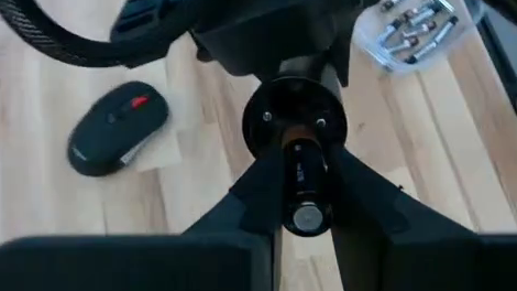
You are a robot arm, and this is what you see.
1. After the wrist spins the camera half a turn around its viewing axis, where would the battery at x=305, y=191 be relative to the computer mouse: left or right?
left
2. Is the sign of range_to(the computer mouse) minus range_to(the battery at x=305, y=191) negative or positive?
positive
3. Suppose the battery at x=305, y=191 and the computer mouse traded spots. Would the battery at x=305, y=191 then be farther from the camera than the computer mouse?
yes
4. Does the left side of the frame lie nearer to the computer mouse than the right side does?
yes
